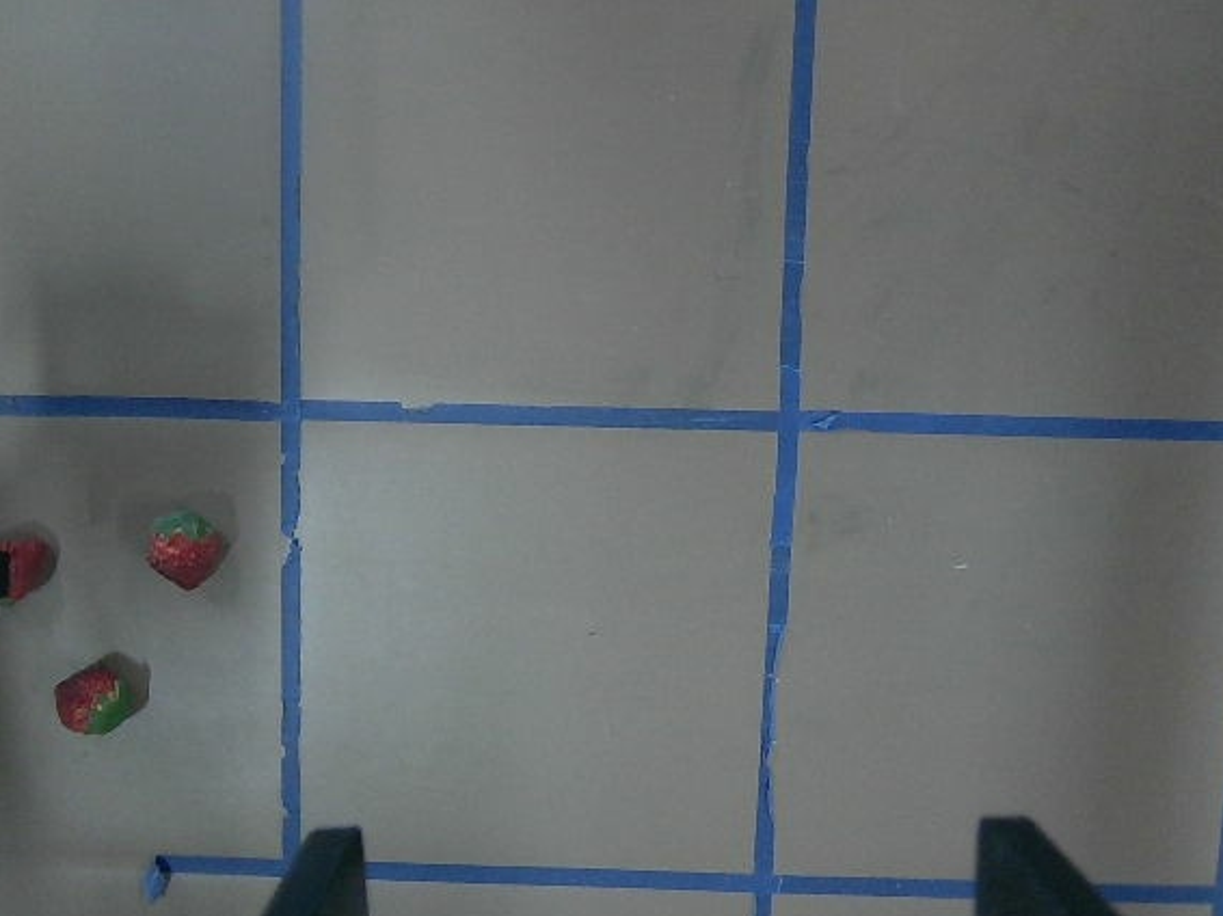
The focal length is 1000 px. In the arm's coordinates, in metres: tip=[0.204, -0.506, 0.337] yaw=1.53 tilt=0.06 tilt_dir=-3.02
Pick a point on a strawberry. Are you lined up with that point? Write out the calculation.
Strawberry: pixel (189, 545)
Going straight down, the gripper lands at: (628, 570)
Error right in the image ~ -0.206 m
Error up in the image ~ 0.020 m
Image right, in the arm's axes = (cos(yaw), sin(yaw)) = (cos(1.53), sin(1.53)) = (0.041, 0.999)
Image up, in the arm's axes = (-sin(yaw), cos(yaw)) = (-0.999, 0.041)
Move = error right * image right + error up * image up = -0.206 * (0.041, 0.999) + 0.020 * (-0.999, 0.041) = (-0.028, -0.205) m
New position = tip + move = (0.204, -0.506) + (-0.028, -0.205) = (0.176, -0.711) m
Length of the move = sqrt((-0.028)**2 + (-0.205)**2) = 0.207 m
Lined up (within 0.02 m)? 0.207 >= 0.02, so no
